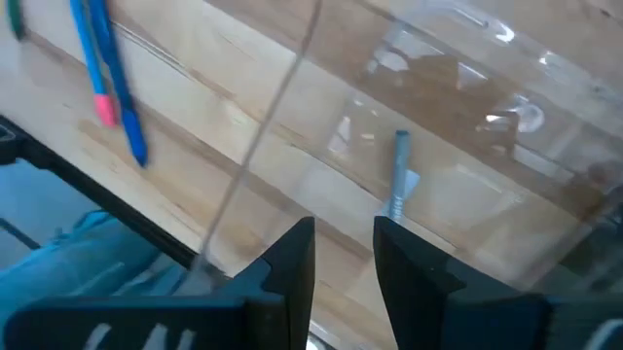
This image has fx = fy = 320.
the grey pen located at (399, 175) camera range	20 centimetres
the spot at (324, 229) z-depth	23 centimetres
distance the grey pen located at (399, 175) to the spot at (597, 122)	10 centimetres
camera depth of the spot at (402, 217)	21 centimetres
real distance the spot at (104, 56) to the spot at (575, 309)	30 centimetres
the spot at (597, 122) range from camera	16 centimetres
